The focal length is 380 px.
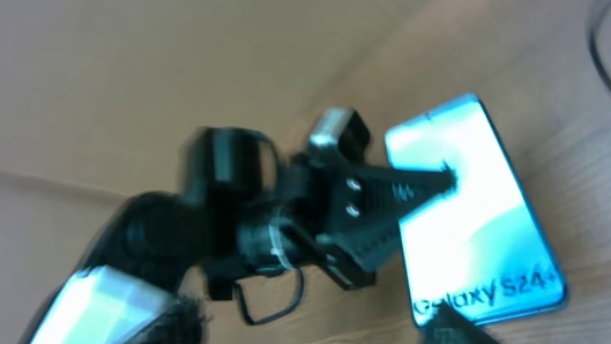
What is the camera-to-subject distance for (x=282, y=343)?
597 millimetres

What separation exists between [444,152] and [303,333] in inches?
16.52

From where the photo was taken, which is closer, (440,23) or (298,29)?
(440,23)

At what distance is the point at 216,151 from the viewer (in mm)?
319

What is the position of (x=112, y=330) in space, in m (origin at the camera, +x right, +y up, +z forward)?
(-0.112, -0.092, 0.219)

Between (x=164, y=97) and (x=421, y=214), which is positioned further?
(x=164, y=97)

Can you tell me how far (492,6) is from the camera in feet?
1.382

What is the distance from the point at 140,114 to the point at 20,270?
0.441 meters

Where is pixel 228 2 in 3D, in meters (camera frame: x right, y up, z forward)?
(-0.098, 0.215, 0.487)

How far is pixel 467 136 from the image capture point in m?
0.240

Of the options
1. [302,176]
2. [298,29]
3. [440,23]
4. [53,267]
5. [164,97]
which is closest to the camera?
[302,176]

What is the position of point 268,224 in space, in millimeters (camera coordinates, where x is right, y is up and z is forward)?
(-26, -38, 273)

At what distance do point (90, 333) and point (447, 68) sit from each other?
43.9 centimetres

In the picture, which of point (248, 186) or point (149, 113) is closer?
point (248, 186)

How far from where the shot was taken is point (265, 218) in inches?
10.94

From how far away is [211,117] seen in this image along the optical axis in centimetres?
66.5

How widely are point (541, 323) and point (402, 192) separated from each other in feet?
0.653

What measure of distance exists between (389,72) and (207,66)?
26.9 cm

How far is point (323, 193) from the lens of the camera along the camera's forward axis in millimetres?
265

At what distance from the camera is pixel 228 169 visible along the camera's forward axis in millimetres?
312

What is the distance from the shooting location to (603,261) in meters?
0.288

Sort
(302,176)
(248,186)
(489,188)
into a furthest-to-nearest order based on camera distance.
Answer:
(248,186)
(302,176)
(489,188)

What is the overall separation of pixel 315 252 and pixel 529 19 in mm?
337
